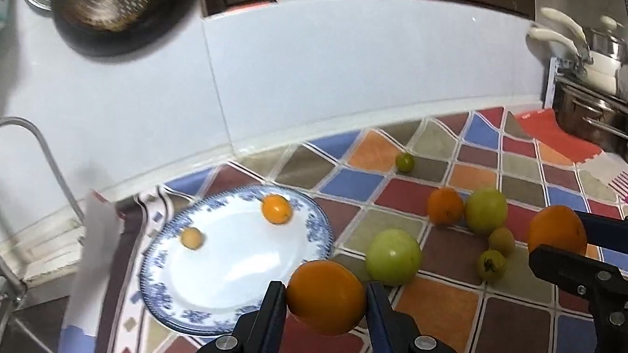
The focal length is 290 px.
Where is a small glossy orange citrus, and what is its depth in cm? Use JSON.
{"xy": [324, 294], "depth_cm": 10.6}
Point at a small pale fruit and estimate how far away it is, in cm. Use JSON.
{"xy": [493, 264], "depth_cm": 21.6}
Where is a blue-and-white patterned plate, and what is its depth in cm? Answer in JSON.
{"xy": [197, 292], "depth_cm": 25.5}
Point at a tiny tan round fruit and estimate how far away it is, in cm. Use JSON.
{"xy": [192, 239], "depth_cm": 29.7}
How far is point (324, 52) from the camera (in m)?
0.355
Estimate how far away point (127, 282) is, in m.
0.274
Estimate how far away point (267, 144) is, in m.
0.400
